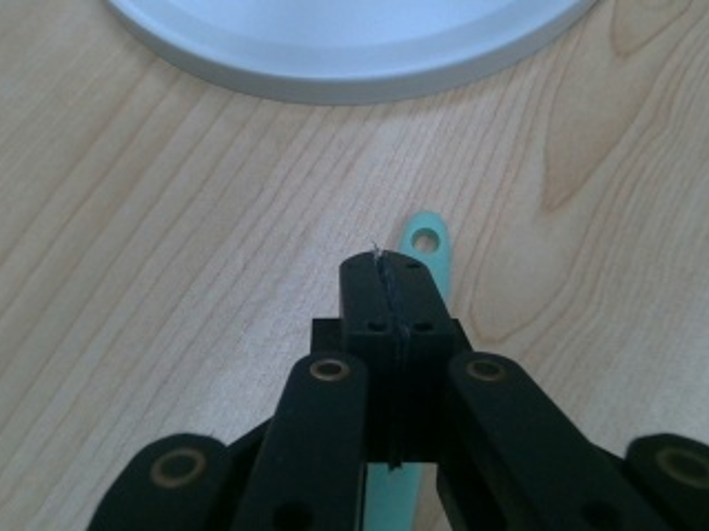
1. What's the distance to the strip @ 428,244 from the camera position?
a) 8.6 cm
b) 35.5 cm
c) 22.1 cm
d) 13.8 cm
d) 13.8 cm
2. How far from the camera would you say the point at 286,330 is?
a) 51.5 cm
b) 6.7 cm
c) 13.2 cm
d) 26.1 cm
c) 13.2 cm
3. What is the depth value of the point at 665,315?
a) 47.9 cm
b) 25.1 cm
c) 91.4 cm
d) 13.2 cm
d) 13.2 cm
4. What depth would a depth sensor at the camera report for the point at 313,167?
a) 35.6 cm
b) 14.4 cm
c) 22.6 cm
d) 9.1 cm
b) 14.4 cm
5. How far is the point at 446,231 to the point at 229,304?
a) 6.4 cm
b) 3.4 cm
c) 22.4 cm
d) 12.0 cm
a) 6.4 cm
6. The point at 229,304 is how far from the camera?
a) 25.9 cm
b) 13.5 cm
b) 13.5 cm
